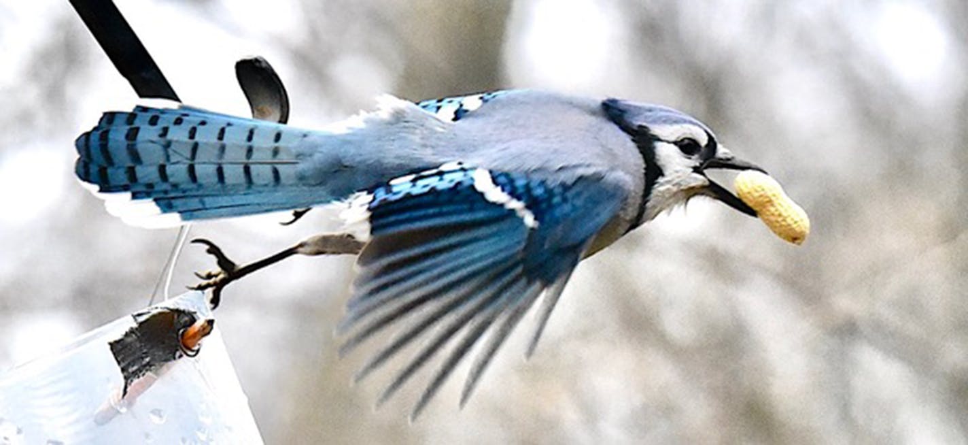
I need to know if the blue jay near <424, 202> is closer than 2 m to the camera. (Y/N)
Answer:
Y
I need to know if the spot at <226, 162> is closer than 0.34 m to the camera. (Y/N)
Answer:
N
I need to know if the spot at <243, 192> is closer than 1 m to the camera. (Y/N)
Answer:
Y
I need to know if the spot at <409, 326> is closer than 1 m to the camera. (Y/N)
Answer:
Y
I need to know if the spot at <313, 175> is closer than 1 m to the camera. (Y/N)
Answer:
Y
